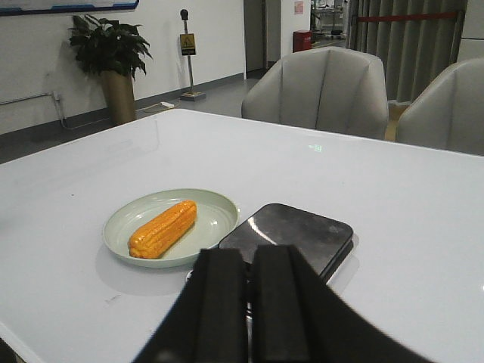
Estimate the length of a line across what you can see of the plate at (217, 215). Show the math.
Real size ≈ 19.2 cm
Edge pixels: (103, 238), (238, 218)
Size in the image = √((238 − 103)² + (238 − 218)²) = 136 px
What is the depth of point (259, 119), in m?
1.28
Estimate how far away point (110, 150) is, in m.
0.92
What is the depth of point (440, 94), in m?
1.02
